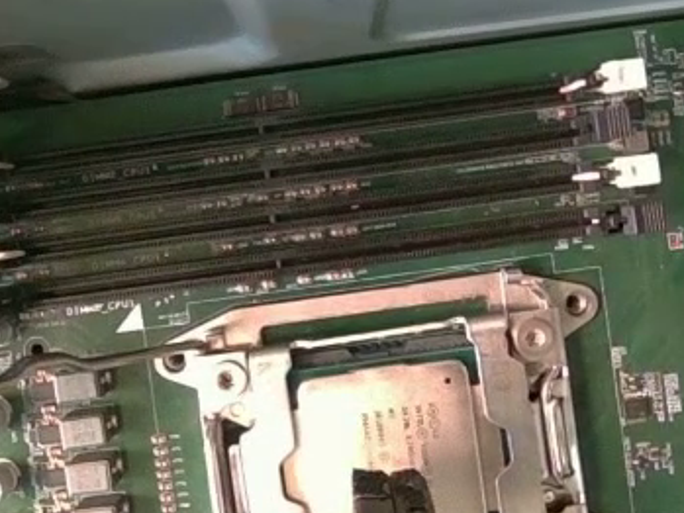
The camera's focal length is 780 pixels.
In the real scene, point (291, 83) and point (626, 153) are separated by 7.7 centimetres, point to point.
As the crow flies, the cpu cover at (555, 394) to point (416, 261) is 4.3 centimetres.
The distance from point (651, 457) to point (2, 398) is 15.2 centimetres.
From the viewpoint of this photo, the cpu cover at (555, 394) is 17.8 centimetres away.
